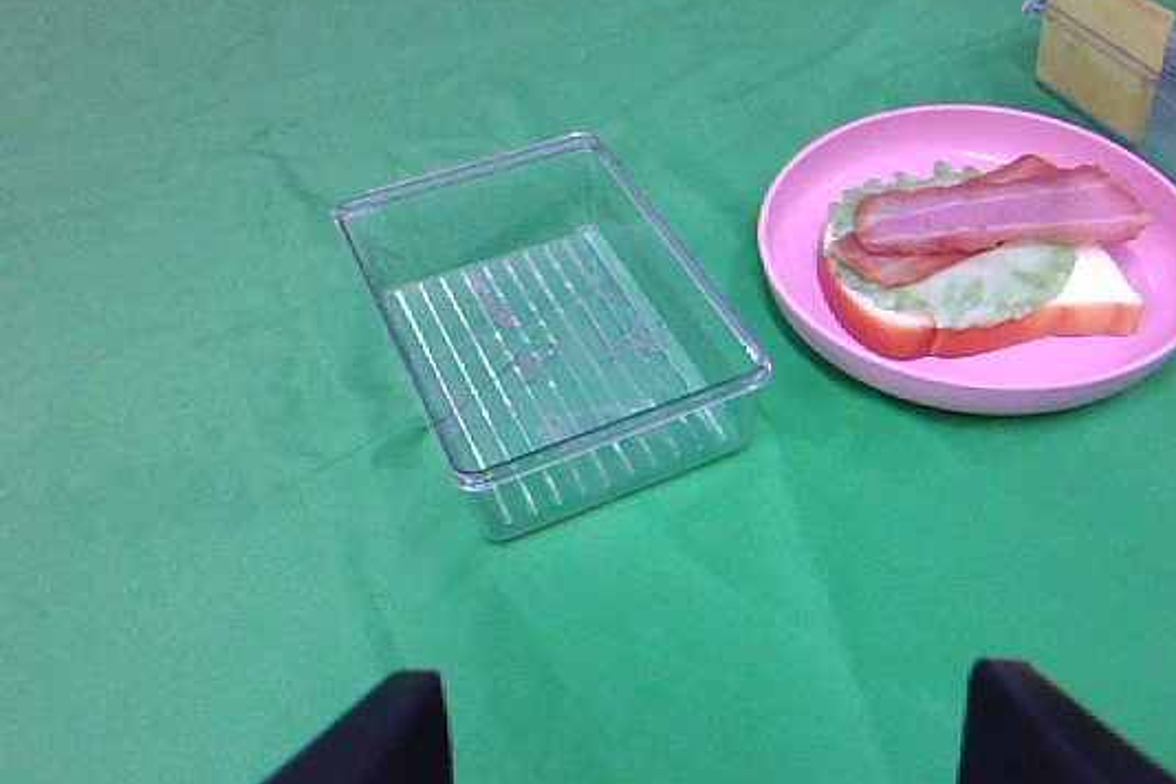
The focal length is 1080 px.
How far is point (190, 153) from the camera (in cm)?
62.0
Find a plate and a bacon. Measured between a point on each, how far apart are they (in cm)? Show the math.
Plate: at (1172, 267), depth ≈ 52.0 cm
Bacon: at (1020, 201), depth ≈ 52.5 cm
Offset across the image ≈ 7.8 cm
Depth offset = 52.5 − 52.0 = 0.5 cm
Distance = √(offset across the image² + depth offset²) = √(7.8² + 0.5²) = 7.8 cm
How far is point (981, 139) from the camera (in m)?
0.583
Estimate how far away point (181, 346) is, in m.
0.516
